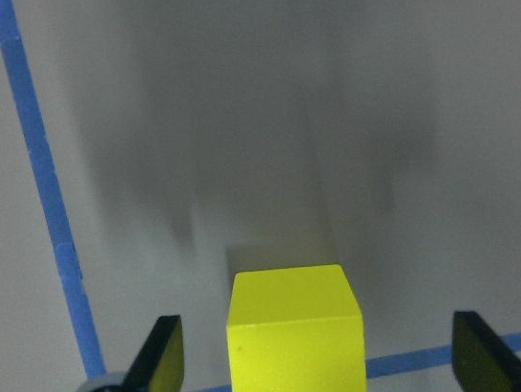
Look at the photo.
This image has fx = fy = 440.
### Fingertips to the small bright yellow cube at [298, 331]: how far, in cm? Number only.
0.7

